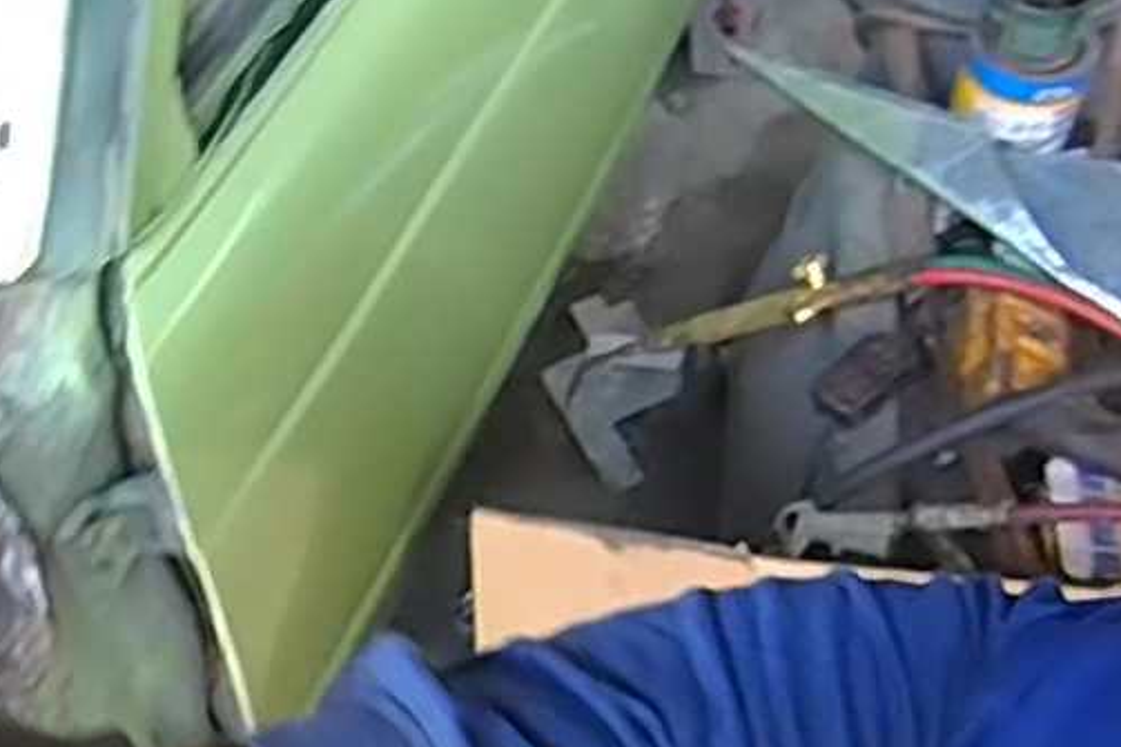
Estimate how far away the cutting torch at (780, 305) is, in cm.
122.0
